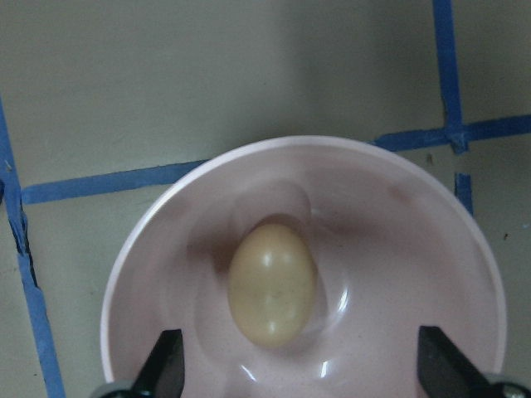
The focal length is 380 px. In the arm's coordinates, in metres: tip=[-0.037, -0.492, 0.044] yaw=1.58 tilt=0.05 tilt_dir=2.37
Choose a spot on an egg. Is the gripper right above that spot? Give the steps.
Egg: at (274, 269)
Spot straight below the gripper: (294, 326)
Offset right in the picture ~ -0.008 m
Offset up in the picture ~ 0.025 m
Picture right, in the arm's axes = (cos(yaw), sin(yaw)) = (cos(1.58), sin(1.58)) = (-0.009, 1.000)
Picture up, in the arm's axes = (-sin(yaw), cos(yaw)) = (-1.000, -0.009)
Move = offset right * picture right + offset up * picture up = -0.008 * (-0.009, 1.000) + 0.025 * (-1.000, -0.009) = (-0.025, -0.008) m
New position = tip + move = (-0.037, -0.492) + (-0.025, -0.008) = (-0.062, -0.500) m
Distance to move = sqrt((-0.025)**2 + (-0.008)**2) = 0.026 m
Lined up (within 0.02 m)? 0.026 >= 0.02, so no
